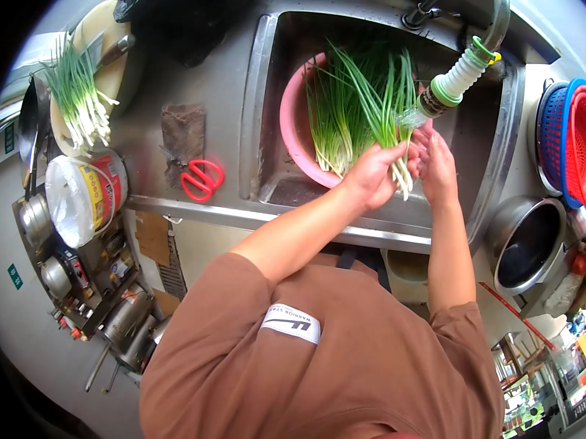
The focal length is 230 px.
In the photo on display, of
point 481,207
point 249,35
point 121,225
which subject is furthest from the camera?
point 121,225

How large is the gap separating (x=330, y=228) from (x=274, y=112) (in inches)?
13.06

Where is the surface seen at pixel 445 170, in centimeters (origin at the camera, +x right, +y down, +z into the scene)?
(25.1, -8.4, 30.7)

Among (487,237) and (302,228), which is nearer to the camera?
(302,228)

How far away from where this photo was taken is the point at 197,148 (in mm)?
418

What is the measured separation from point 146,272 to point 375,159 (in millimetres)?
2249

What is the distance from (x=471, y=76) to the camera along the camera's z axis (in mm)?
143

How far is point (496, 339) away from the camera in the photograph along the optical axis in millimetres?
1569

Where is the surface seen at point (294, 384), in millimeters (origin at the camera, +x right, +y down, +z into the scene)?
(-3, 142, 158)

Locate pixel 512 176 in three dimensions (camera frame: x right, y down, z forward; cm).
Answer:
(56.0, -11.9, 36.7)

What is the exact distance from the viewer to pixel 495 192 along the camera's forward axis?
37.5 centimetres

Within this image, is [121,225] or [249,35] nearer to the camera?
[249,35]

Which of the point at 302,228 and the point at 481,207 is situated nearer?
the point at 302,228

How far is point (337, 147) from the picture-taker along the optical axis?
52.1 cm

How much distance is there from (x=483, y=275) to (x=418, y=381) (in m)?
0.53

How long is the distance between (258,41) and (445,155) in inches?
15.77

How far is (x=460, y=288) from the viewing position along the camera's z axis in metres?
0.30

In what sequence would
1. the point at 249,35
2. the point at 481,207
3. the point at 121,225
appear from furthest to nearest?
the point at 121,225 > the point at 481,207 > the point at 249,35

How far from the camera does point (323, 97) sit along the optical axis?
1.510 feet

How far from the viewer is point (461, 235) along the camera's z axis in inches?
12.12

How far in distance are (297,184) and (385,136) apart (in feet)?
1.05

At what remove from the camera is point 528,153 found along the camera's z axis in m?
0.32

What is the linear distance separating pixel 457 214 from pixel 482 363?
246mm
